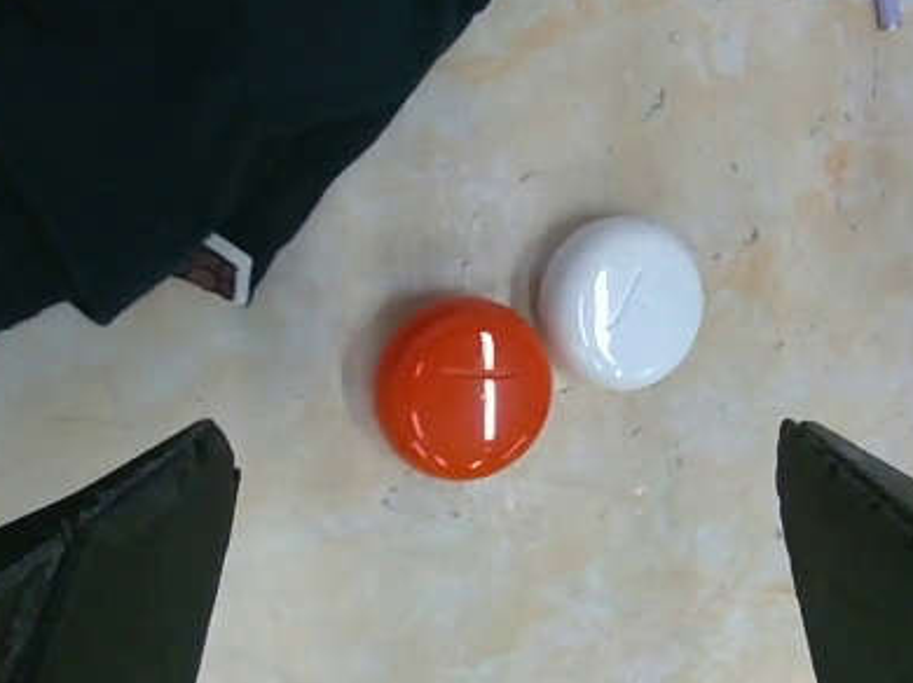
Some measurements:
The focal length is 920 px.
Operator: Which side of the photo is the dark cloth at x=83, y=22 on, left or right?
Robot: left
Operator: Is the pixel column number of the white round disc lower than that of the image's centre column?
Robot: no
